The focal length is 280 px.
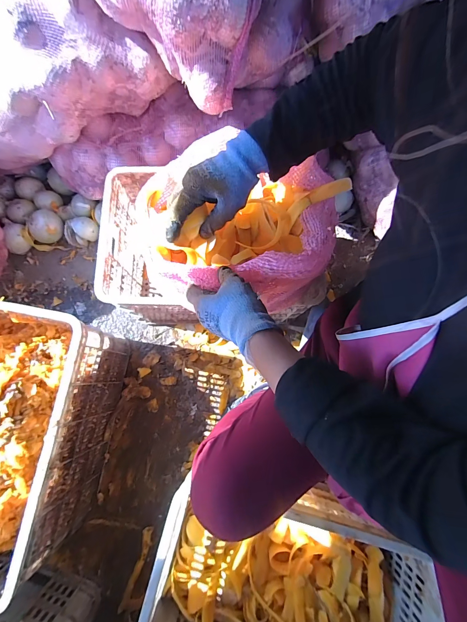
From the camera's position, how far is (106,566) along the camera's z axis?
2.313ft

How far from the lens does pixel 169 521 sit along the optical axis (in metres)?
0.514

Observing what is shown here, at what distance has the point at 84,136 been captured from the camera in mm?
707

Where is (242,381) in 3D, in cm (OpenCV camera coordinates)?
(2.5, 20.5, 80.9)

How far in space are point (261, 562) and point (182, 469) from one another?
281mm

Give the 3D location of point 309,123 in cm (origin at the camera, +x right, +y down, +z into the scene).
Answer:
(9.3, -22.9, 33.9)

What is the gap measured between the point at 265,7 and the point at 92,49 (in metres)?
0.381

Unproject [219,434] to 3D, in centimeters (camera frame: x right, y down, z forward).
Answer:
(-2.2, 19.5, 44.1)

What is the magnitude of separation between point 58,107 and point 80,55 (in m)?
0.115

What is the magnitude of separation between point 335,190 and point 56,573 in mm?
1032

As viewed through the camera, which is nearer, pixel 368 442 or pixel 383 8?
pixel 368 442

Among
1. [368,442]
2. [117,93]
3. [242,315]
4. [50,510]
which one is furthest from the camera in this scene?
[117,93]

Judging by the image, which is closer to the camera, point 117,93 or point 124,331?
point 117,93

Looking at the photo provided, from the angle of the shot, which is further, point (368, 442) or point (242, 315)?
point (242, 315)

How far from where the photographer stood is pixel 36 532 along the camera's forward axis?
0.524 m

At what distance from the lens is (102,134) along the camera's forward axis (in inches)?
28.31

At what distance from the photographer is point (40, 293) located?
0.872m

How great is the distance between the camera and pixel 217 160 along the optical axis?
36.2 cm

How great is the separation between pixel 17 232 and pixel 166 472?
828 millimetres

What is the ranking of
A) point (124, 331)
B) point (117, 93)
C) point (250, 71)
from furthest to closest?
point (124, 331), point (250, 71), point (117, 93)

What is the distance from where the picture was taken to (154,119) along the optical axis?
0.723 m

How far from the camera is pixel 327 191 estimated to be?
0.435 meters

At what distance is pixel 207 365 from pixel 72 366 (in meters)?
0.369
